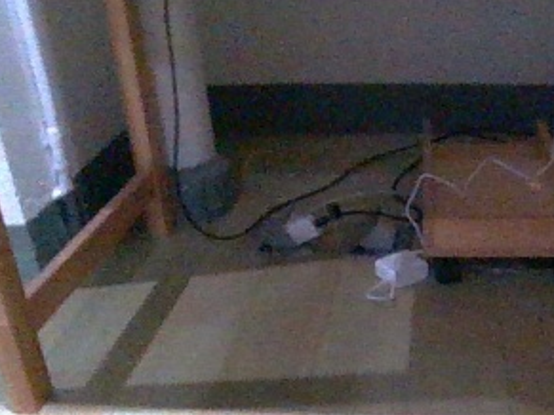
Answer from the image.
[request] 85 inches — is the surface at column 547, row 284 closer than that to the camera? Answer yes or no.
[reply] Yes.
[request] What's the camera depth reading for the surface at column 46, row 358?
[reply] 43.0 inches.
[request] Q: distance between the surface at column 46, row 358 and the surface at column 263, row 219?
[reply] 19.4 inches.
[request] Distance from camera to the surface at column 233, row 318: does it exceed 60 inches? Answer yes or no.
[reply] No.
